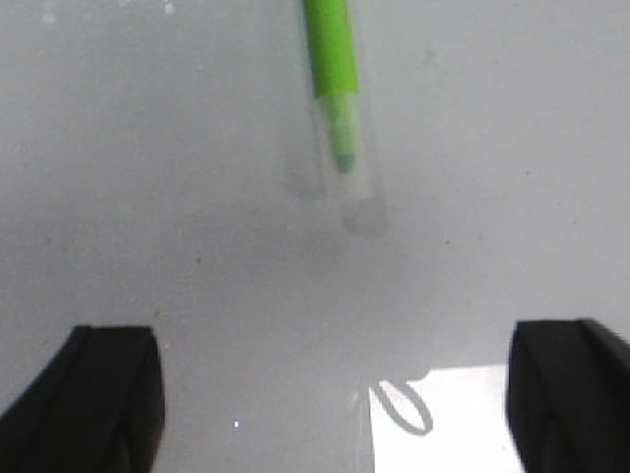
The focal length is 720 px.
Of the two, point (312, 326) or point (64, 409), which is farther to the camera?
point (312, 326)

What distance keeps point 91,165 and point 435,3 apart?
138mm

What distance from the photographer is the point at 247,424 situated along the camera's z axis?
0.254 meters

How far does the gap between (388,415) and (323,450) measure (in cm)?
2.6

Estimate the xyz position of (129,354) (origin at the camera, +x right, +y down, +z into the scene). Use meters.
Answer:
(-0.026, 0.017, 0.104)

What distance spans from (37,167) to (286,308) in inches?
4.00

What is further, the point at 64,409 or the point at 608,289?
the point at 608,289

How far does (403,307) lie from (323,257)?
0.033m

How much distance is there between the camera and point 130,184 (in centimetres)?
25.6

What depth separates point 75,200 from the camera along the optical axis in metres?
0.255

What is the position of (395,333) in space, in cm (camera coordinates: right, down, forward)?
(2.8, 3.4, 25.6)

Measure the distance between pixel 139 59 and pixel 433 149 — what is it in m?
0.112

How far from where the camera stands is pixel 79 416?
0.301 ft

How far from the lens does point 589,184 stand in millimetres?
259

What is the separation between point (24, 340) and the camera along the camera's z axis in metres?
0.253

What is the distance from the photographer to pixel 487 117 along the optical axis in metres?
0.259

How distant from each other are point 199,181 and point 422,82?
3.50 inches

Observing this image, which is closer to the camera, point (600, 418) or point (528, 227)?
point (600, 418)

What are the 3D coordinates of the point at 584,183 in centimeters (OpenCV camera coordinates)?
(9.7, -1.9, 25.9)

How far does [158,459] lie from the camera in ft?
0.831

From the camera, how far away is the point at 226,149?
25.7cm
